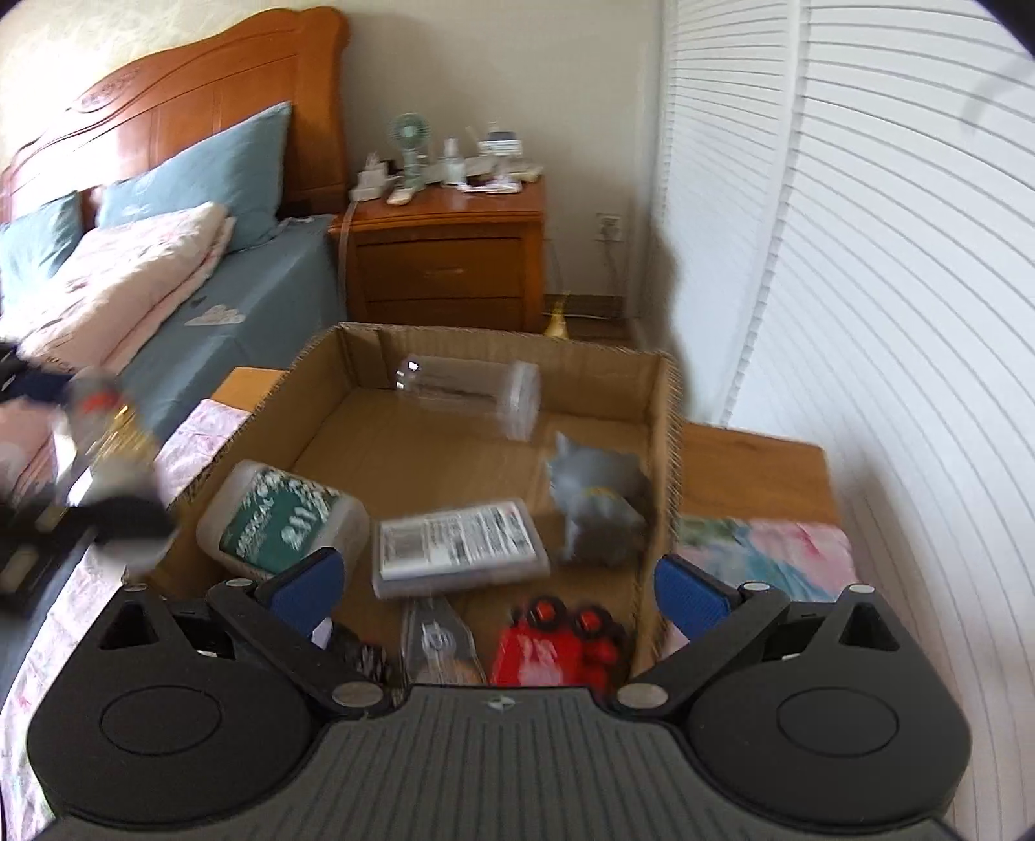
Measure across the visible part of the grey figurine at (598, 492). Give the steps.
Physical size ≈ 6.0 cm
Edge pixels: (592, 562), (602, 449)
Size in the image = sqrt((602 - 592)^2 + (562 - 449)^2) = 113 px
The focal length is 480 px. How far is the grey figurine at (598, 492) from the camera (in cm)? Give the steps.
Distance = focal length * physical size / size in the image = 480 * 6.0 / 113 = 25.5 cm
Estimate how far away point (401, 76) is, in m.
0.988
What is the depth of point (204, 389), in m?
0.619
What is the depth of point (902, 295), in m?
0.289
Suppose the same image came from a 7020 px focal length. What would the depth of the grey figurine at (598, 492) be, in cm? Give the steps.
Distance = focal length * physical size / size in the image = 7020 * 6.0 / 113 = 372.7 cm
